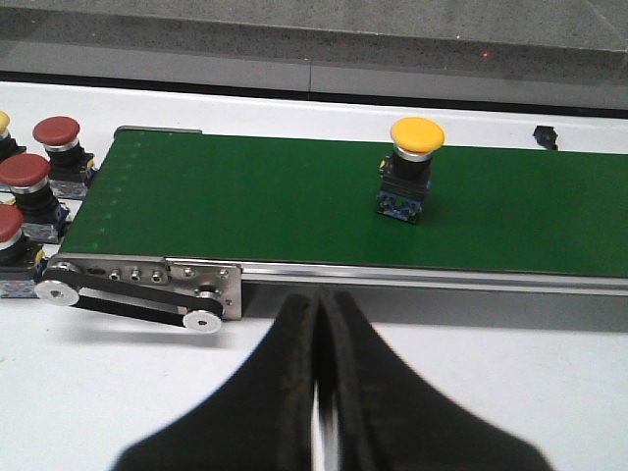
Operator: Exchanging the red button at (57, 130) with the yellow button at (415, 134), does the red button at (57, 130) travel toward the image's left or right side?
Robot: right
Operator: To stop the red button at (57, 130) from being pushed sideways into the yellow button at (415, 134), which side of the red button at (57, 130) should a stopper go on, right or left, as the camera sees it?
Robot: right
